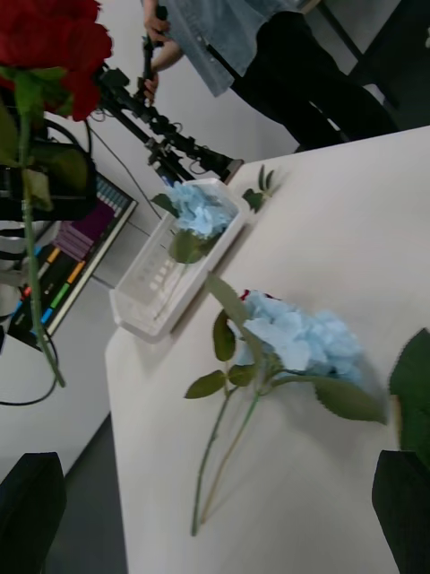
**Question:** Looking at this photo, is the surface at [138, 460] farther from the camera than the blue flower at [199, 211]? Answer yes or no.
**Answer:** No

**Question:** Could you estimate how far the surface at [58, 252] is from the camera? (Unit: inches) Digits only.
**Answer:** 80.0

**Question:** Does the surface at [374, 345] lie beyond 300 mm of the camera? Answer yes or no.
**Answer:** Yes

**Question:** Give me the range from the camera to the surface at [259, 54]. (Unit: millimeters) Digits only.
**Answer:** 1308

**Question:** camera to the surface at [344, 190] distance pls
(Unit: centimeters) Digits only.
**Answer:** 54.1

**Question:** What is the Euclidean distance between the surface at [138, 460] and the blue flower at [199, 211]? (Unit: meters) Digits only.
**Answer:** 0.495

